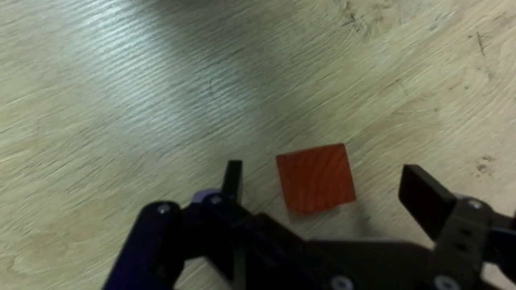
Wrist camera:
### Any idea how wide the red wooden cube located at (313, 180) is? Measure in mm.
47 millimeters.

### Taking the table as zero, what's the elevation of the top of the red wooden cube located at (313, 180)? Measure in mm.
31 millimeters.

